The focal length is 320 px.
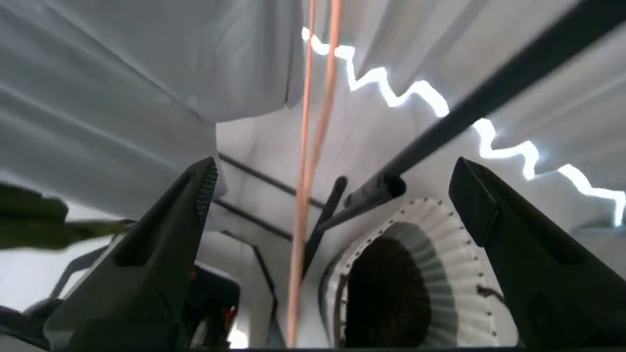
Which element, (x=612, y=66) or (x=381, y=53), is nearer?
(x=612, y=66)

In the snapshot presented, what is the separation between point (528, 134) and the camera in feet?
3.88

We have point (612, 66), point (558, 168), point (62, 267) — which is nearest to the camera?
point (612, 66)

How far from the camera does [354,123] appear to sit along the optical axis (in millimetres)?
1235

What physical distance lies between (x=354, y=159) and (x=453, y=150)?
0.41m

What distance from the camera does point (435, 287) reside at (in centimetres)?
87.5

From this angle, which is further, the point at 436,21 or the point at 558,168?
the point at 558,168

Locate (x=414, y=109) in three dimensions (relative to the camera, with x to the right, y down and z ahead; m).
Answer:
(0.417, -0.266, 1.282)

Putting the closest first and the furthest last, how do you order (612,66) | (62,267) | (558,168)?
(612,66)
(62,267)
(558,168)

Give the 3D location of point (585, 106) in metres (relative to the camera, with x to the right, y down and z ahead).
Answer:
(0.854, -0.213, 0.971)

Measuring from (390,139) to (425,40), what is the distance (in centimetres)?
37.2

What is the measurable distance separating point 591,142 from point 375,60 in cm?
81.4

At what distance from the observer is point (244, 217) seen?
109.5cm

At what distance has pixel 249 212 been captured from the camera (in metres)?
1.10

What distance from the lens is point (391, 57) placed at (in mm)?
1177

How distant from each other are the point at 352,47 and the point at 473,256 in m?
0.89

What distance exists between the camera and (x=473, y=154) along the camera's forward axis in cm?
125.6

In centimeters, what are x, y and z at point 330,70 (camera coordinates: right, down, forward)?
(7.3, -41.0, 124.8)

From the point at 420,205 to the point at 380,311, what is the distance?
480 mm

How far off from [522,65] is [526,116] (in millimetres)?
1162

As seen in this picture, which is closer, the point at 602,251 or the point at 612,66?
the point at 612,66

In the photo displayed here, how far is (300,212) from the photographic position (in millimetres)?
1123

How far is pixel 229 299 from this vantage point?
80.3 cm
